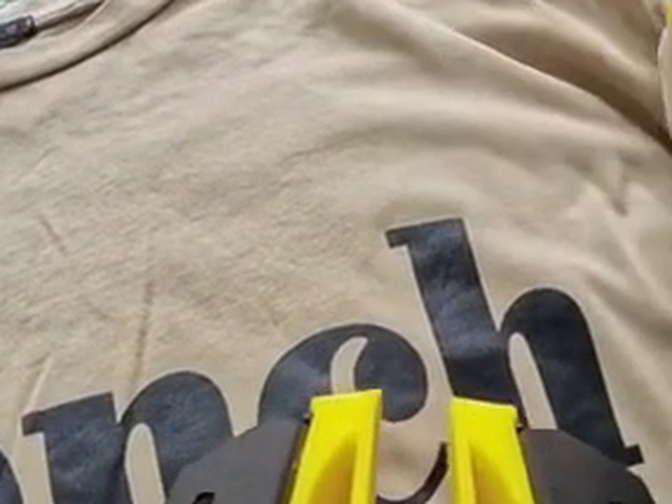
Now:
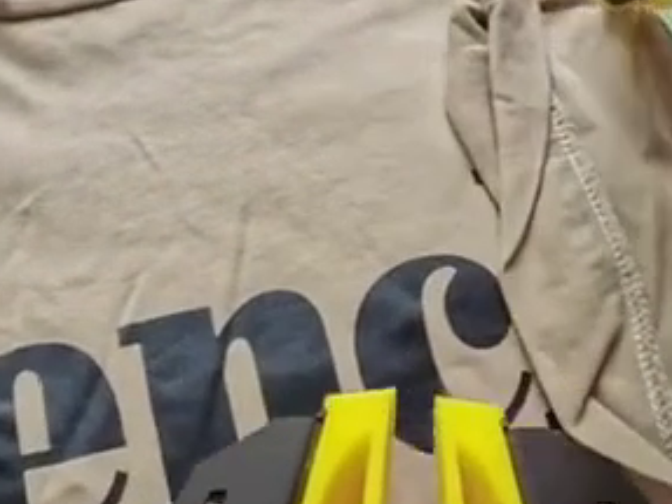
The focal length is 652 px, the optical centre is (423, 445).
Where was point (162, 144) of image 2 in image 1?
[70, 225]
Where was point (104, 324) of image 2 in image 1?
[10, 413]
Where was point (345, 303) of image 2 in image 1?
[249, 382]
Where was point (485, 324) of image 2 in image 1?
[401, 395]
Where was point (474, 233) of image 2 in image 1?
[388, 298]
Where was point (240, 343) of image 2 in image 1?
[141, 428]
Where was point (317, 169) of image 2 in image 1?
[223, 242]
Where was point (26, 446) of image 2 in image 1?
out of view
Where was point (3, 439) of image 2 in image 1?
out of view
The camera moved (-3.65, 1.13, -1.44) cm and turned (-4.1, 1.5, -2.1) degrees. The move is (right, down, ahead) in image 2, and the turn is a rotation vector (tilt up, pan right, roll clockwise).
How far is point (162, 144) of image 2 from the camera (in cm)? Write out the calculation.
In image 1: (70, 225)
Lens distortion: too large to triangulate
Depth ≈ 22.4 cm
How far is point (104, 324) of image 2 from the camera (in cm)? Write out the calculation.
In image 1: (10, 413)
Lens distortion: too large to triangulate
Depth ≈ 20.7 cm
